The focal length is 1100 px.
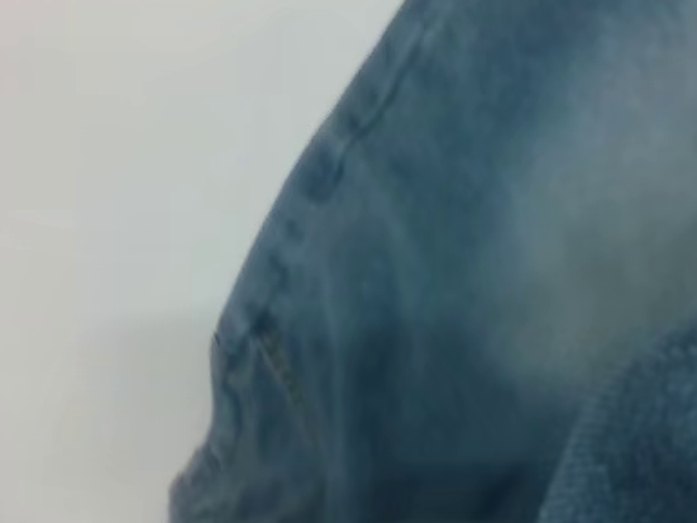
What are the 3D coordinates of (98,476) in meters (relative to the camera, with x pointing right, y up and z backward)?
(-0.147, -0.128, -0.660)

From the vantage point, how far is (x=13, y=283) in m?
0.714

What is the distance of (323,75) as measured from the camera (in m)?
0.442

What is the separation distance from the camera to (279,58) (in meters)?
0.463

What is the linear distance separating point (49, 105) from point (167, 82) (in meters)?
0.131

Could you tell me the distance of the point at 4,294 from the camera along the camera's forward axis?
0.727 metres

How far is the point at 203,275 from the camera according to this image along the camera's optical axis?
53.2 centimetres

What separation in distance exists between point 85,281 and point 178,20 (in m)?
0.179

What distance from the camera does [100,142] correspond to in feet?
1.957

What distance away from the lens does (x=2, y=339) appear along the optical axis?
2.436ft

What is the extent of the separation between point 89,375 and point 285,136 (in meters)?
0.247

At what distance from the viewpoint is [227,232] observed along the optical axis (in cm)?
51.2

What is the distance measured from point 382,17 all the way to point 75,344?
1.085 ft

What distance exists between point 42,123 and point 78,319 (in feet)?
0.372

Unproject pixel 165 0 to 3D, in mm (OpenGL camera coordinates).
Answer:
(-85, 121, -528)

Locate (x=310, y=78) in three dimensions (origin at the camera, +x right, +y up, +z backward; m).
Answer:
(-0.015, 0.074, -0.450)

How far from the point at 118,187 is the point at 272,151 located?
141 mm

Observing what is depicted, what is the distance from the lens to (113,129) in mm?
584
